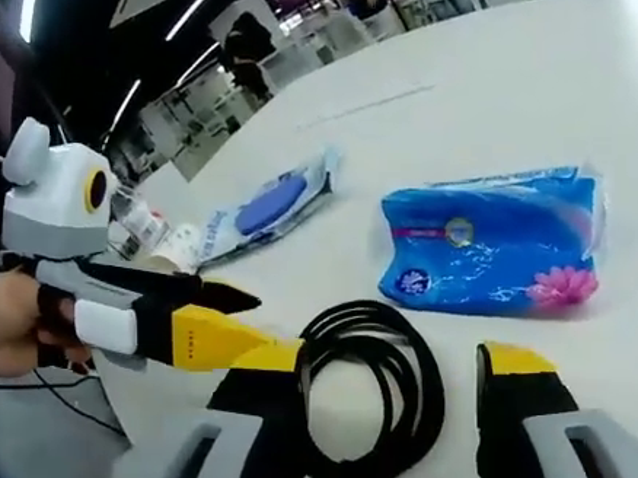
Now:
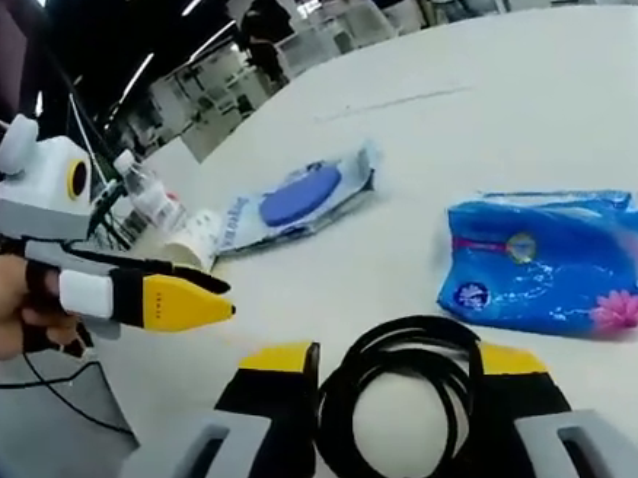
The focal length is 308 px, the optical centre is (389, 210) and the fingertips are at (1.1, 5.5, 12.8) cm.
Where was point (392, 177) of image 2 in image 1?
[354, 178]
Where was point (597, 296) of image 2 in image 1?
[536, 273]
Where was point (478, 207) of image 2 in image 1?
[411, 195]
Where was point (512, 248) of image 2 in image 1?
[450, 233]
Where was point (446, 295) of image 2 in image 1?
[388, 283]
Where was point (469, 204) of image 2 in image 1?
[402, 192]
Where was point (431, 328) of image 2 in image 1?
[373, 315]
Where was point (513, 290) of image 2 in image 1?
[452, 273]
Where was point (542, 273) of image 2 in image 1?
[482, 254]
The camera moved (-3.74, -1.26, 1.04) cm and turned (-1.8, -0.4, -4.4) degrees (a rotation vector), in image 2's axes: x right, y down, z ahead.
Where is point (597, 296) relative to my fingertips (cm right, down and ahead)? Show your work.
Match in image 1: (536, 273)
Lens distortion: too large to triangulate
Estimated depth ≈ 13.6 cm
Right of the camera ≈ 11.4 cm
Down from the camera ≈ 4.7 cm
Offset = (right, down, depth) - fingertips = (11.4, 4.7, 13.6) - (1.1, 5.5, 12.8) = (10.3, -0.8, 0.8) cm
Is that point where the fingertips would close? no
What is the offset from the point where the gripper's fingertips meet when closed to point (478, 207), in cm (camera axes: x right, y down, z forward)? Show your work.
Match in image 1: (411, 195)
Lens distortion: small
Corrected for the turn = (411, 195) rotated by (1.8, 0.4, 4.4) degrees = (415, 187)
Parallax in x = 415 - 478 = -63 px
Pixels from centre = 415 - 389 = 26 px
Depth = (focal length × move right - pixels from centre × move ahead) / parallax = (308 × (-3.74) - 26 × 1.04) / (-63) = (-1151.92 - 27.04) / (-63) = -1178.96 / (-63) = 18.7 cm
Right of the camera ≈ 5.6 cm
Down from the camera ≈ -0.2 cm
Offset = (right, down, depth) - fingertips = (5.6, -0.2, 18.7) - (1.1, 5.5, 12.8) = (4.5, -5.7, 5.9) cm
Is that point where the fingertips would close? no
